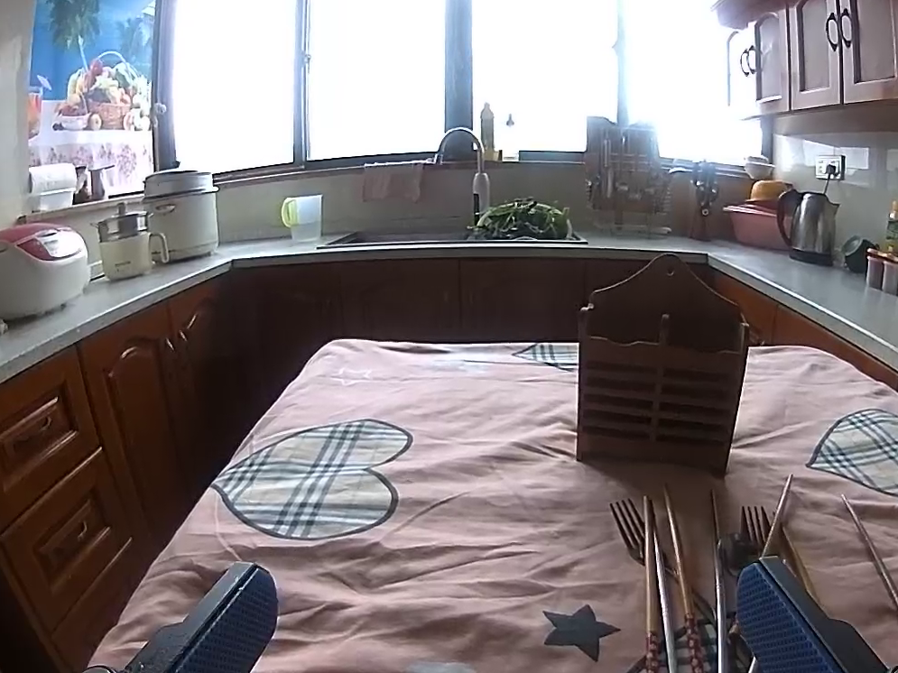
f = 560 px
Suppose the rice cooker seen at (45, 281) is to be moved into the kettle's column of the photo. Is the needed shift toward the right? yes
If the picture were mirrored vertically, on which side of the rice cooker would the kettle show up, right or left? right
